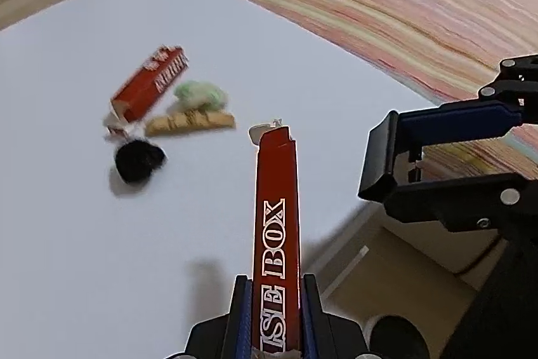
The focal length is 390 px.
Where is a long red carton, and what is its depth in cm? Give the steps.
Pixel: (275, 244)
Edge pixels: (254, 251), (299, 251)
Apparent size = 299 - 254 = 45 px
Real size ≈ 1.5 cm
Depth = focal length × real size / apparent size = 390 × 1.5 / 45 = 13.0 cm
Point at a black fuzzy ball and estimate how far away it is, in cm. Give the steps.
Pixel: (137, 158)
Edge pixels: (120, 176), (153, 144)
Apparent size = √((153 - 120)² + (176 - 144)²) = 46 px
Real size ≈ 2.6 cm
Depth = focal length × real size / apparent size = 390 × 2.6 / 46 = 22.0 cm
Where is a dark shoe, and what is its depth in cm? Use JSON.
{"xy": [391, 336], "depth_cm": 62.4}
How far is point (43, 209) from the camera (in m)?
0.203
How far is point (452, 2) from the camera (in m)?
0.636
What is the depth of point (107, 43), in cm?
30.9
